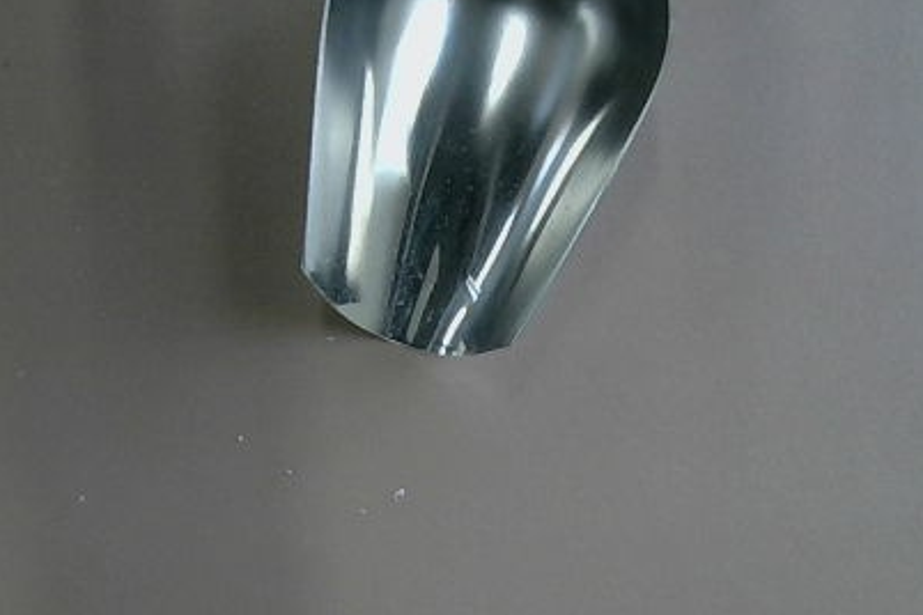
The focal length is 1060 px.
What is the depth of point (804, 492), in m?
0.343
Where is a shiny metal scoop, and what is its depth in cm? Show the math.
Pixel: (497, 8)
Endpoints: (319, 65), (632, 128)
Apparent size = sqrt((632 - 319)**2 + (128 - 65)**2) = 319 px
Physical size ~ 9.0 cm
Distance = focal length * physical size / apparent size = 1060 * 9.0 / 319 = 29.9 cm
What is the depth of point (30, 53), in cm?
32.9
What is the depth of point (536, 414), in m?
0.340
